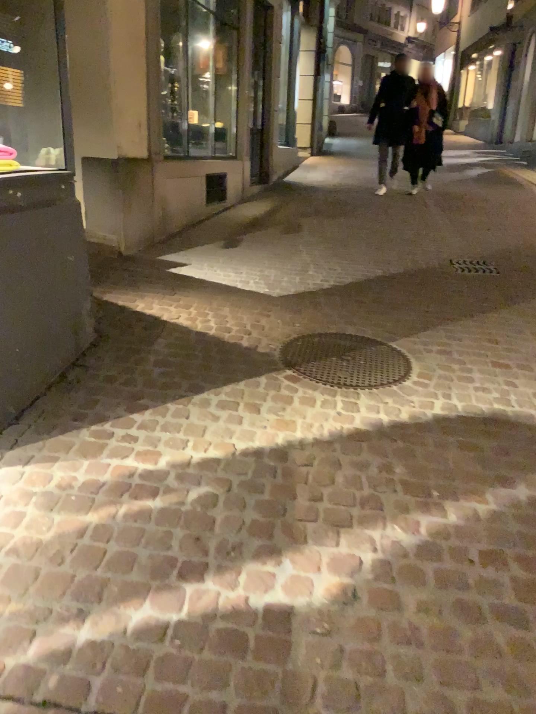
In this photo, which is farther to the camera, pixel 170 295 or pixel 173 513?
pixel 170 295

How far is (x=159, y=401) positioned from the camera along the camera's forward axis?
263cm

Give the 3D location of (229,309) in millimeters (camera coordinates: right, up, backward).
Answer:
(-239, 249, -3725)

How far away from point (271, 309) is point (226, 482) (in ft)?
5.92

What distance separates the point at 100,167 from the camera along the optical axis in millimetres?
4711

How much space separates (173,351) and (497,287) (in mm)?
2605

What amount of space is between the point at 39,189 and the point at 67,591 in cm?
173

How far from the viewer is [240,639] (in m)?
1.53

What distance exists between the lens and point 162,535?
6.15 feet

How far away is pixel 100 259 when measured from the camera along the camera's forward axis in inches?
180

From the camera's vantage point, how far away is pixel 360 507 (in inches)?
80.3

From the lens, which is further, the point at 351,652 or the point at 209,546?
the point at 209,546

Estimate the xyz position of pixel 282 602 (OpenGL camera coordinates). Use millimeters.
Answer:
(42, -699, -1635)

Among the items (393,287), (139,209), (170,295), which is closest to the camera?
(170,295)

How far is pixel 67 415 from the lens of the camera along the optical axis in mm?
2492

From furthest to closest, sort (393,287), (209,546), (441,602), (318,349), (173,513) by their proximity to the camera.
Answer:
(393,287), (318,349), (173,513), (209,546), (441,602)

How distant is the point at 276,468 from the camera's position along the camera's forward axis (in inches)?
87.8

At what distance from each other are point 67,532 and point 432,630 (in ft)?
3.67

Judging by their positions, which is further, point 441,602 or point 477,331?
point 477,331

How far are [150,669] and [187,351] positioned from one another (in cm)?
185

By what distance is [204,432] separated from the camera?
242 cm

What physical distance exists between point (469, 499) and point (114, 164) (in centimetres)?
381

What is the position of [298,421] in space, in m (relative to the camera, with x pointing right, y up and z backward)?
(0.14, -0.31, -2.55)
